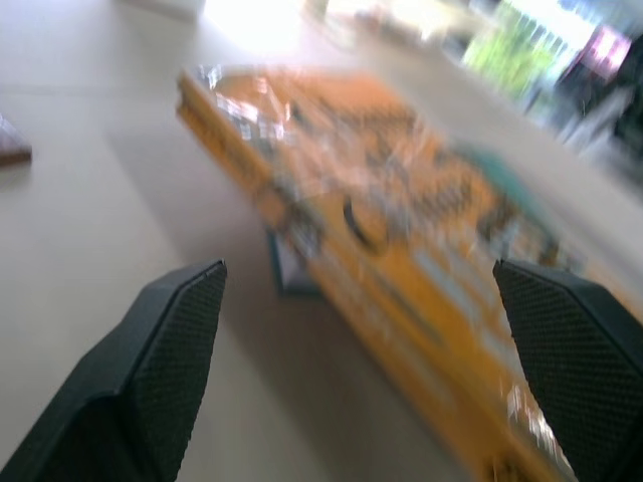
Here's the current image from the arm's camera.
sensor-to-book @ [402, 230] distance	19 centimetres
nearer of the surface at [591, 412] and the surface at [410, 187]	The surface at [591, 412]
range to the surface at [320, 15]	60 centimetres
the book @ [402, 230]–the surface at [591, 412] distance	13 centimetres
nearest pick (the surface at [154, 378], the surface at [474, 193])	The surface at [154, 378]
